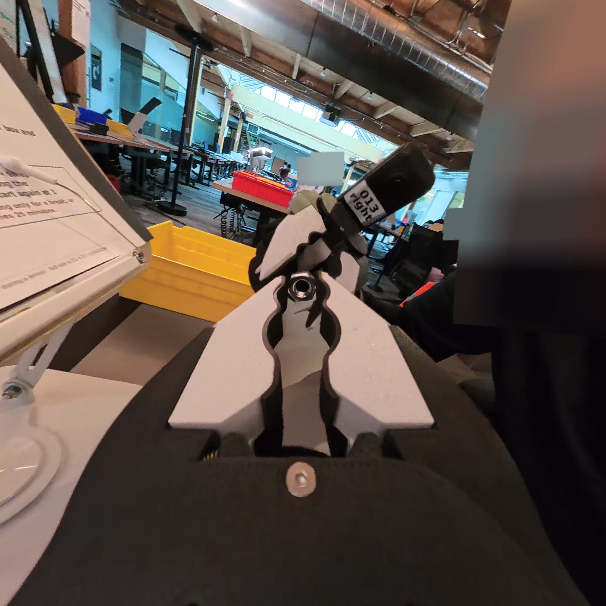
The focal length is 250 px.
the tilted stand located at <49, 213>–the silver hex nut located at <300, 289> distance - 0.19 m.
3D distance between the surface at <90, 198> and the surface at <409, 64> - 4.62 m.
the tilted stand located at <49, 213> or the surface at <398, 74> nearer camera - The tilted stand located at <49, 213>.
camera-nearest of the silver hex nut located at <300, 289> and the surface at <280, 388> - The surface at <280, 388>.
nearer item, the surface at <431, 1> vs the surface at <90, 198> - The surface at <90, 198>.
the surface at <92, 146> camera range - 2.10 m.
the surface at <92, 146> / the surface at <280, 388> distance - 2.97 m.
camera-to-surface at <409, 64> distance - 3.33 m.
